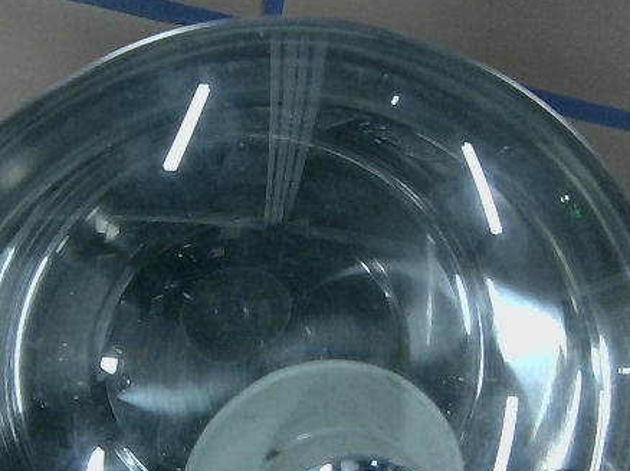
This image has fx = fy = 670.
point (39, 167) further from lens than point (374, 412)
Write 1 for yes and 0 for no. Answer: 1
